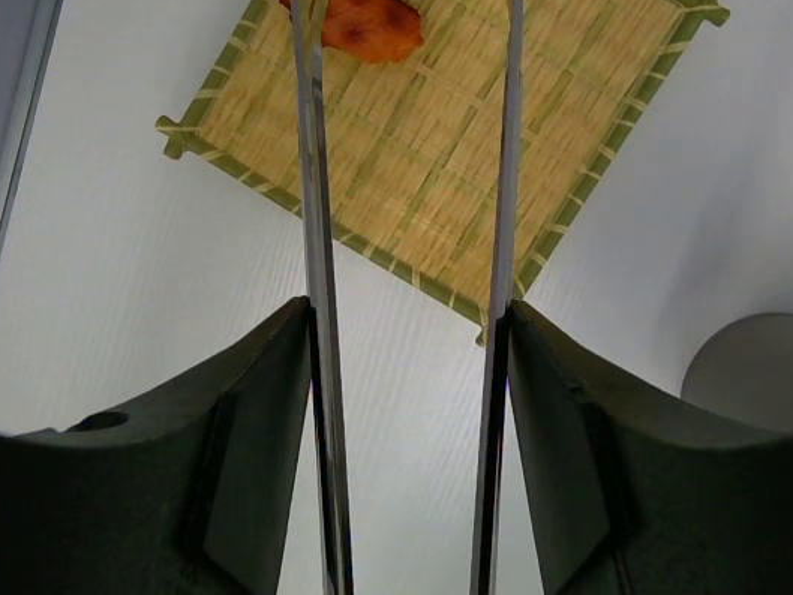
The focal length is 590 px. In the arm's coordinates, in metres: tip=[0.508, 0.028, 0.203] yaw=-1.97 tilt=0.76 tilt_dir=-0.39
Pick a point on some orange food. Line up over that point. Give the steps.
Orange food: pixel (369, 24)
Where the gripper would land: (419, 239)
Offset right in the picture ≈ -0.027 m
Offset up in the picture ≈ 0.112 m
Picture right, in the arm's axes = (cos(yaw), sin(yaw)) = (cos(-1.97), sin(-1.97)) = (-0.389, -0.921)
Picture up, in the arm's axes = (-sin(yaw), cos(yaw)) = (0.921, -0.389)
Move = offset right × picture right + offset up × picture up = -0.027 × (-0.389, -0.921) + 0.112 × (0.921, -0.389) = (0.114, -0.019) m
Goal = tip + move = (0.508, 0.028) + (0.114, -0.019) = (0.622, 0.009) m
Length of the move = √(0.114² + (-0.019)²) = 0.116 m
Lined up before moving (within 0.02 m)? 0.116 ≥ 0.02, so no
